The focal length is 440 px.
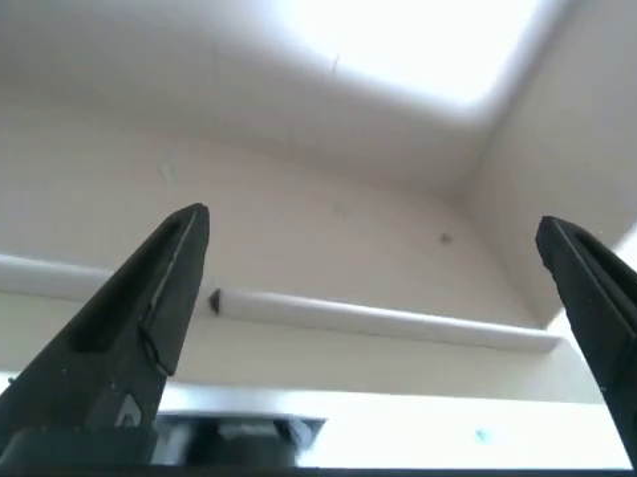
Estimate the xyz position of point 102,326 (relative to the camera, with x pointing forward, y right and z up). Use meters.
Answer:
(0.082, -0.039, -0.016)

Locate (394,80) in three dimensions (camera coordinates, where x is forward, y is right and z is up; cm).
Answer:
(30.6, 5.5, 11.4)

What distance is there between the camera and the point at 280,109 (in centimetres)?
30.7

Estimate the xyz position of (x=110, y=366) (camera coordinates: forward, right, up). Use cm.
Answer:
(7.3, -3.4, -2.1)

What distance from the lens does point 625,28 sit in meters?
0.209

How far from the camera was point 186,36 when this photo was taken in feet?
0.887

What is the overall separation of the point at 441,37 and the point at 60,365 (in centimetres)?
29.9

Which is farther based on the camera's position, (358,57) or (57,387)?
(358,57)

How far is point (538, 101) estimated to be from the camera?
0.866ft

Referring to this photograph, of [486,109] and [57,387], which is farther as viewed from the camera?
[486,109]

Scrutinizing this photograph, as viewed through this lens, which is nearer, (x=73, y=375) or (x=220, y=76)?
(x=73, y=375)

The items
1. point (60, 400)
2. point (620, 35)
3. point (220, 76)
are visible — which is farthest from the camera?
point (220, 76)

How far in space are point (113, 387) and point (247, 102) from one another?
25.7 centimetres

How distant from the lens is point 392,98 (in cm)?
31.3

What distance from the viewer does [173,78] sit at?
11.15 inches

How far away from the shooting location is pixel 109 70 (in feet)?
0.898

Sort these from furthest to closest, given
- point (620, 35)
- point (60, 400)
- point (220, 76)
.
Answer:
point (220, 76)
point (620, 35)
point (60, 400)

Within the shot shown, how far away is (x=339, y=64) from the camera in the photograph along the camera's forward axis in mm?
295

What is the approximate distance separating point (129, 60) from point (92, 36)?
0.073 ft

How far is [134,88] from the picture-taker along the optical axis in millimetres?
282

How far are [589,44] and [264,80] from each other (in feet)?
0.649

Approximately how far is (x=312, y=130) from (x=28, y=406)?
0.276 metres

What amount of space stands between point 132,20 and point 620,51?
0.271m
